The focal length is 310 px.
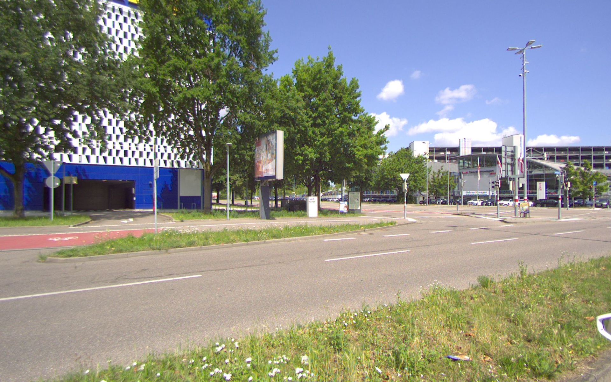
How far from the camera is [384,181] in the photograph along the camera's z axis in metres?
74.6

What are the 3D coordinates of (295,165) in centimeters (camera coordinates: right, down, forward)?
(-124, -260, 3062)

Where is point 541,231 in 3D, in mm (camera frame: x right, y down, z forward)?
(10154, 1599, 13644)

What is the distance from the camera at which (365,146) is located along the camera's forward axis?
1167 inches

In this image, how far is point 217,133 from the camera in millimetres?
22808

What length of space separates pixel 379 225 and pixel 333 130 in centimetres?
1342

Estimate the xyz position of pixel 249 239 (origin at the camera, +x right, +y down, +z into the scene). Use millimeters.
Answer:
(-2016, 1528, 10773)

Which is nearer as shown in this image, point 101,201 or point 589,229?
point 589,229

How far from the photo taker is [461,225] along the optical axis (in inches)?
643

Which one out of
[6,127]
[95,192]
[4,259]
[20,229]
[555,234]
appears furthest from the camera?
[95,192]

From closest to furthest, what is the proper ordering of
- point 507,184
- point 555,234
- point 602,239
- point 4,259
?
point 4,259
point 602,239
point 555,234
point 507,184

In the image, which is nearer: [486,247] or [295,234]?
[486,247]

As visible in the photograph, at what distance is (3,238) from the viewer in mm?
11390

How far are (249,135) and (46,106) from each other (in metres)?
14.3

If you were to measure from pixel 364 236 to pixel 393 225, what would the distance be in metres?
5.70

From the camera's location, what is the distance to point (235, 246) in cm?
1001

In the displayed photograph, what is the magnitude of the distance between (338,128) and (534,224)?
1614 cm

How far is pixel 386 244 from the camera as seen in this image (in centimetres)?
985

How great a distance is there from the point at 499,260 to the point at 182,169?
28.4 metres

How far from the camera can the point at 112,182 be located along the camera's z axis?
38693 mm

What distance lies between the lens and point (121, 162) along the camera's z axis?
109ft

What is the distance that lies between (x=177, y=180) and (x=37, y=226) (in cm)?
1543

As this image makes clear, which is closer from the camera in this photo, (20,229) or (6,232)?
(6,232)
